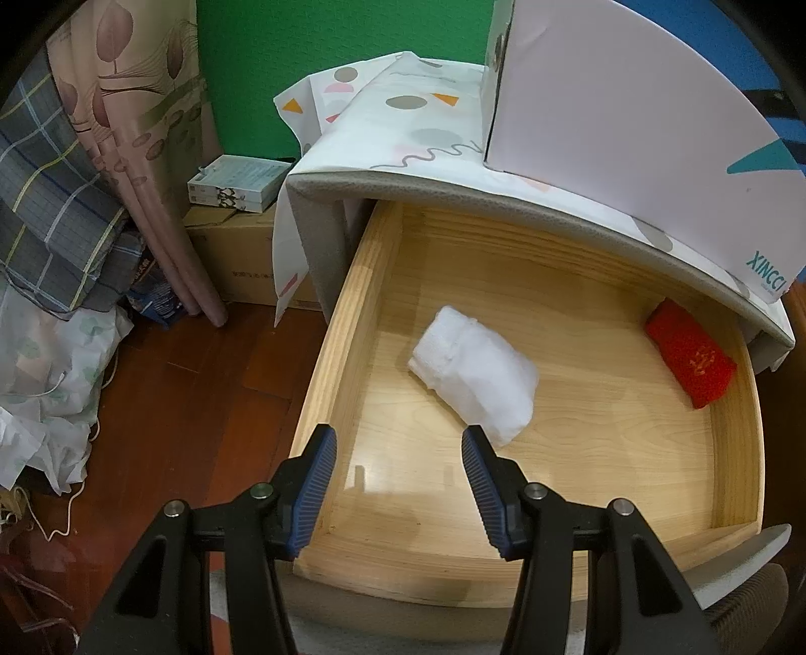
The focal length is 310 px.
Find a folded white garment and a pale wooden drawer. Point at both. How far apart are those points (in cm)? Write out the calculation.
Folded white garment: pixel (474, 376), depth ≈ 19.0 cm
Pale wooden drawer: pixel (348, 323), depth ≈ 16.8 cm
Offset across the image ≈ 8.1 cm
Depth offset = 19.0 − 16.8 = 2.2 cm
Distance = √(offset across the image² + depth offset²) = √(8.1² + 2.2²) = 8.4 cm
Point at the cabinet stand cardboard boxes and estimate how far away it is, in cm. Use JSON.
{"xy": [237, 252], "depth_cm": 48.5}
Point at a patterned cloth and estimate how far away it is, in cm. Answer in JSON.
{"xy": [403, 126], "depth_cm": 15.6}
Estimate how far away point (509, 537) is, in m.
0.062
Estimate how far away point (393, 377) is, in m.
0.228
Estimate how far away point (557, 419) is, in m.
0.215
